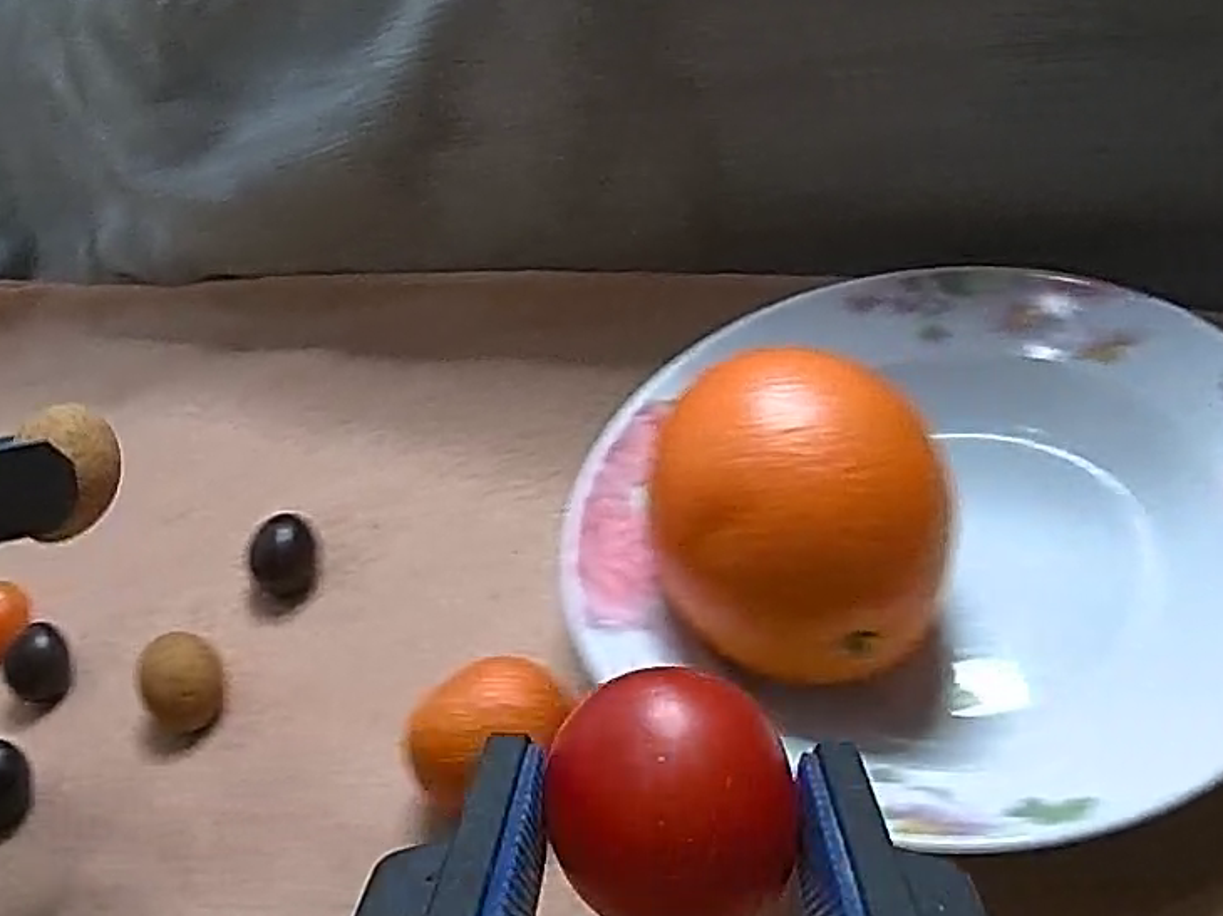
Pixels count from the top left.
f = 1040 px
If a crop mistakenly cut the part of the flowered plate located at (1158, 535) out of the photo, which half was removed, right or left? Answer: right
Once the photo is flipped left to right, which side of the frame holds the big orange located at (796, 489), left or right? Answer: left
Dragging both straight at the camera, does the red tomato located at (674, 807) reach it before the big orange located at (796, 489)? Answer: yes
